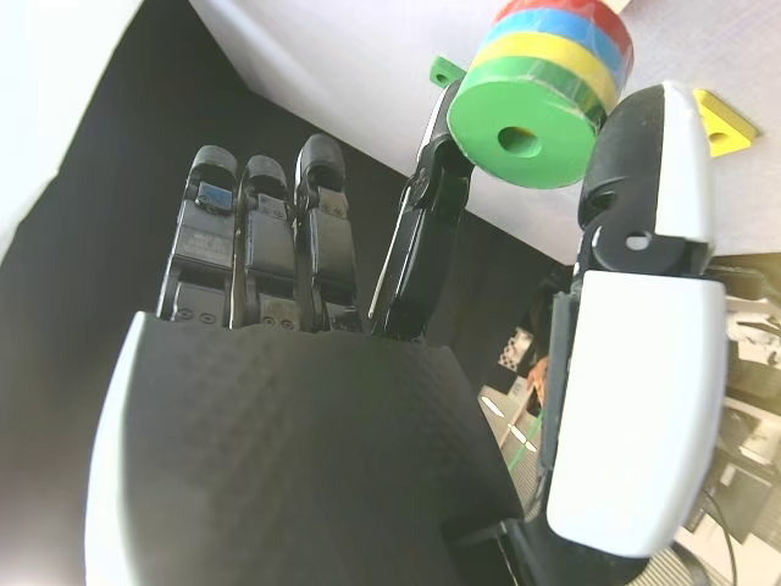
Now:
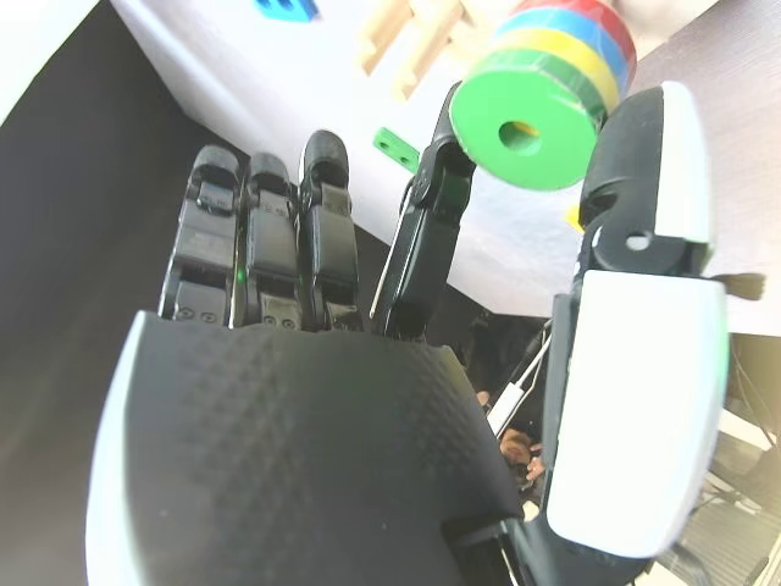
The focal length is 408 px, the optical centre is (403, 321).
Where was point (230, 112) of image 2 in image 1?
[288, 76]
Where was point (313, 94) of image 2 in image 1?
[367, 35]
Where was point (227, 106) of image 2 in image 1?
[286, 69]
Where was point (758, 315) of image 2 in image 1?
out of view
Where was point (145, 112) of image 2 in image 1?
[212, 88]
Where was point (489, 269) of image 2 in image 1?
[559, 211]
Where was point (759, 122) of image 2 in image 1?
out of view
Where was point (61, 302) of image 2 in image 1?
[154, 273]
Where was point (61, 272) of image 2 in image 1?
[152, 246]
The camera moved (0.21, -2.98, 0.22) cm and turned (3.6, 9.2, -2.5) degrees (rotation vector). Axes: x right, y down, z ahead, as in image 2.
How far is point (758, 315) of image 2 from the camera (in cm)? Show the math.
In image 1: out of view, so can't triangulate
Estimated depth ≈ 29.5 cm
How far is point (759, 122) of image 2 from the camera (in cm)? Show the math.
In image 1: out of view, so can't triangulate
Estimated depth ≈ 15.7 cm
